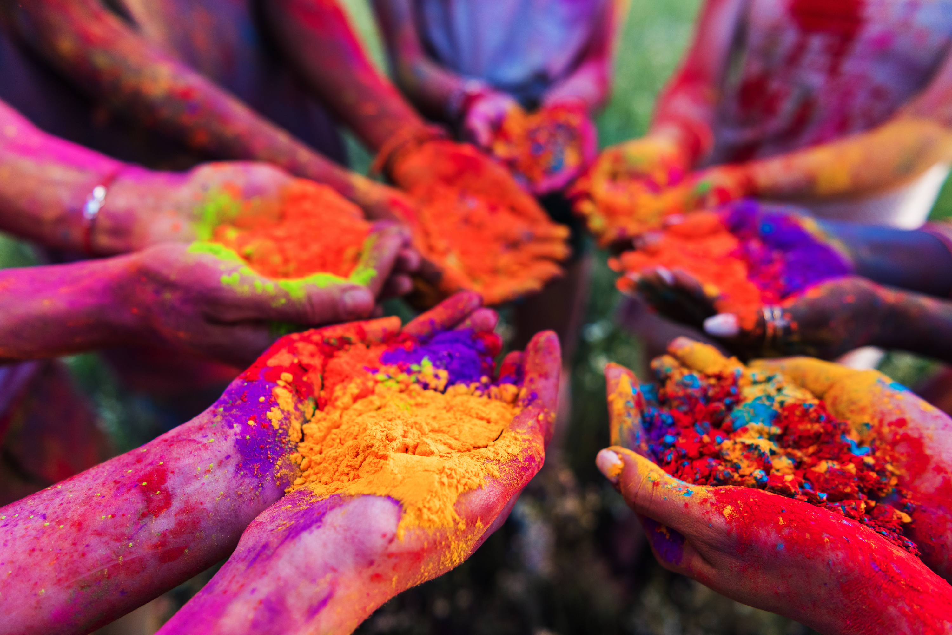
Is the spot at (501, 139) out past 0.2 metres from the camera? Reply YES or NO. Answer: YES.
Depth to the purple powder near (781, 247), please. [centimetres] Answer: Looks like 36.8 centimetres.
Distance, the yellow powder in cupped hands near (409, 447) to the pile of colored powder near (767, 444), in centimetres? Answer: It comes to 15.4 centimetres.
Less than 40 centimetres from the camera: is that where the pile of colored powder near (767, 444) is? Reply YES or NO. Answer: YES.
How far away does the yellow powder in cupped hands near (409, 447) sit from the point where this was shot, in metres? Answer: 0.237 metres, roughly.
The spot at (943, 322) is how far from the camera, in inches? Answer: I'd say 12.6 inches.
